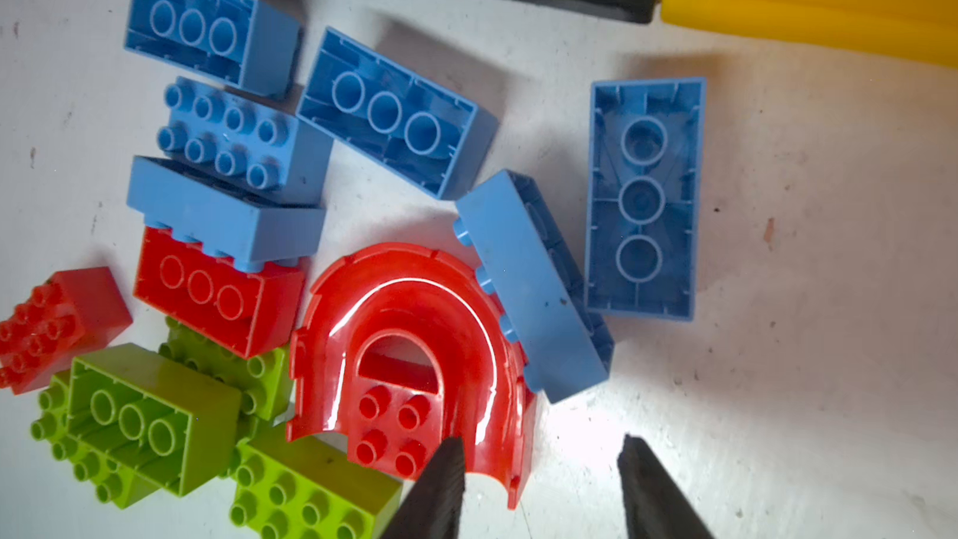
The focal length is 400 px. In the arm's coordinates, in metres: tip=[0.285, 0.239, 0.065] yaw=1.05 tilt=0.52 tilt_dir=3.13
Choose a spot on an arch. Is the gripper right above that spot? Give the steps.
Arch: pixel (409, 322)
Going straight down, the gripper lands at: (553, 417)
Offset right in the image ≈ -0.056 m
Offset up in the image ≈ 0.020 m
Image right, in the arm's axes = (cos(yaw), sin(yaw)) = (cos(1.05), sin(1.05)) = (0.498, 0.867)
Image up, in the arm's axes = (-sin(yaw), cos(yaw)) = (-0.867, 0.498)
Move = offset right × image right + offset up × image up = -0.056 × (0.498, 0.867) + 0.020 × (-0.867, 0.498) = (-0.045, -0.039) m
New position = tip + move = (0.285, 0.239) + (-0.045, -0.039) = (0.240, 0.200) m
Distance to move = √((-0.045)² + (-0.039)²) = 0.060 m
Lined up (within 0.02 m)? 0.060 ≥ 0.02, so no
